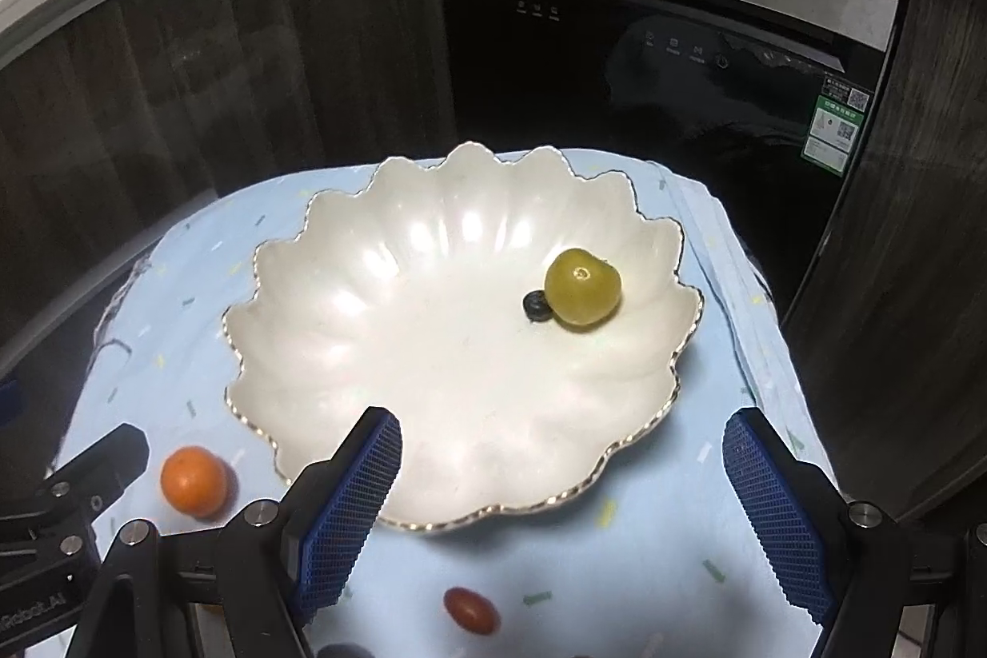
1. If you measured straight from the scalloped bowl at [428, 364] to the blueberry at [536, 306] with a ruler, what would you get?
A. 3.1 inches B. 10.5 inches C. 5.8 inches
A.
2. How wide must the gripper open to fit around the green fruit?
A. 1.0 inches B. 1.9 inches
B.
